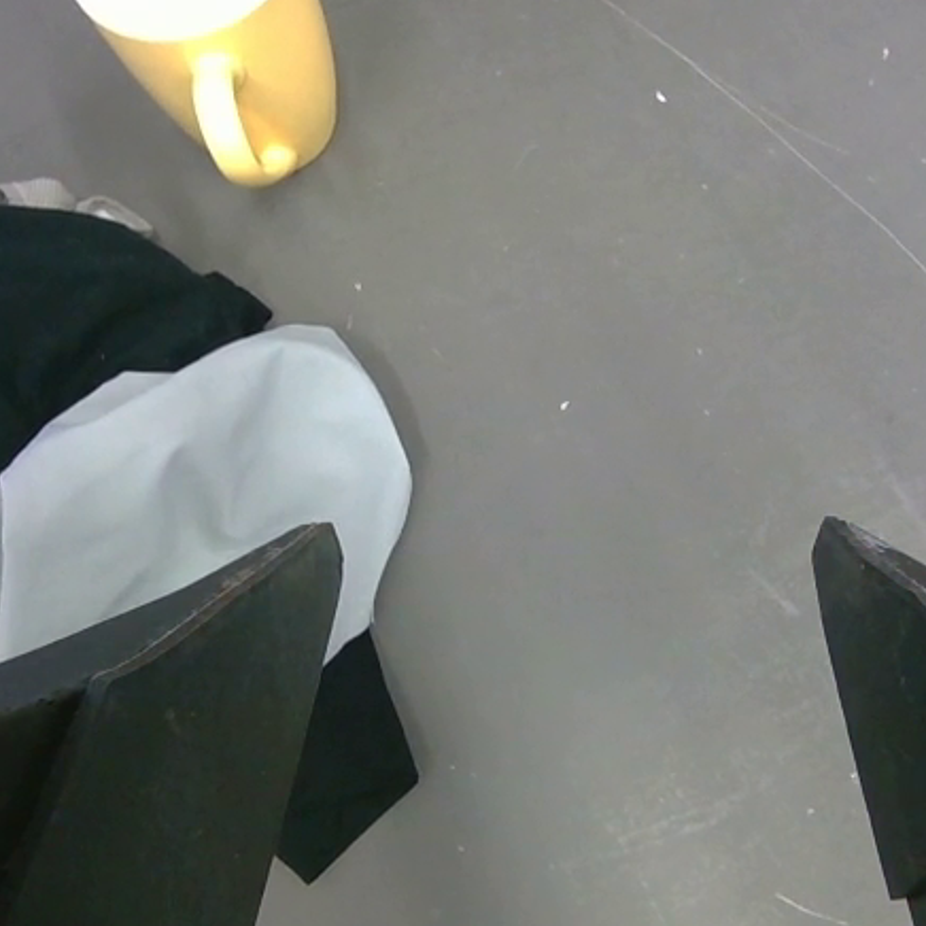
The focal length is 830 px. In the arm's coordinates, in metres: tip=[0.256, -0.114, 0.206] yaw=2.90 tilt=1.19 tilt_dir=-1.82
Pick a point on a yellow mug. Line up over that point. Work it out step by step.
Yellow mug: at (209, 11)
Where the gripper would land: (577, 633)
Offset right in the image ≈ -0.127 m
Offset up in the image ≈ 0.202 m
Image right, in the arm's axes = (cos(yaw), sin(yaw)) = (cos(2.90), sin(2.90)) = (-0.971, 0.239)
Image up, in the arm's axes = (-sin(yaw), cos(yaw)) = (-0.239, -0.971)
Move = offset right × image right + offset up × image up = -0.127 × (-0.971, 0.239) + 0.202 × (-0.239, -0.971) = (0.075, -0.226) m
Goal = tip + move = (0.256, -0.114) + (0.075, -0.226) = (0.331, -0.340) m
Length of the move = √(0.075² + (-0.226)²) = 0.238 m
Lined up before the move (within 0.02 m)? 0.238 ≥ 0.02, so no
